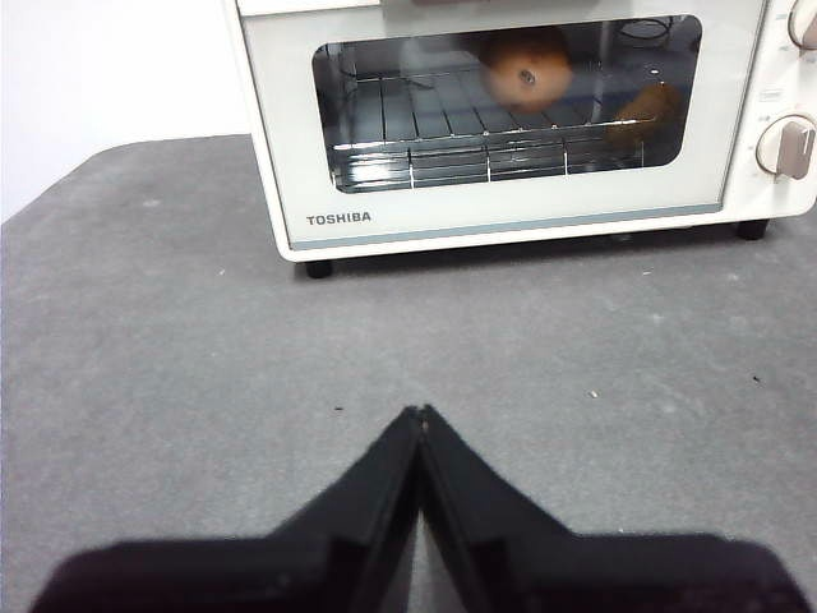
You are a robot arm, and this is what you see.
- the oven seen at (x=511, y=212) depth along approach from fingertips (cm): 28
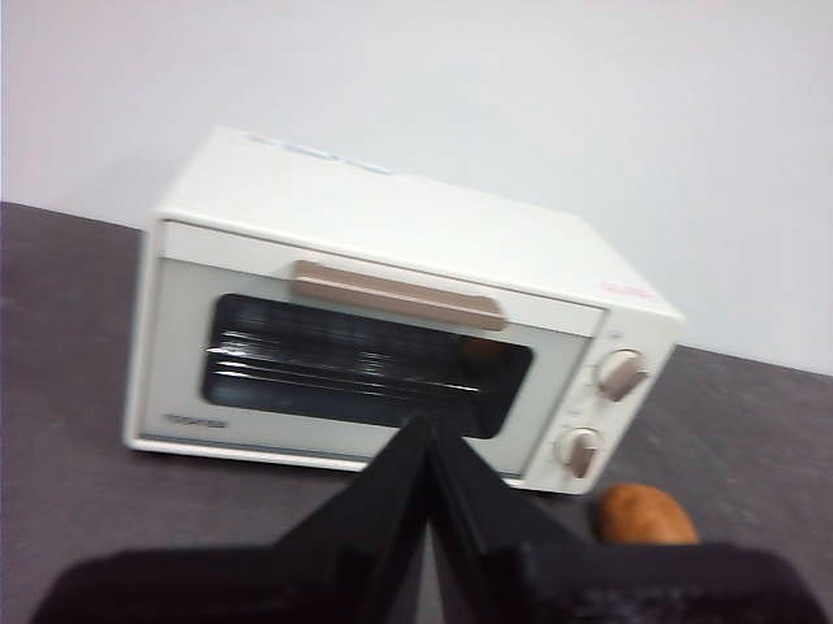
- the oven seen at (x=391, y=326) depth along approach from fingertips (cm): 26
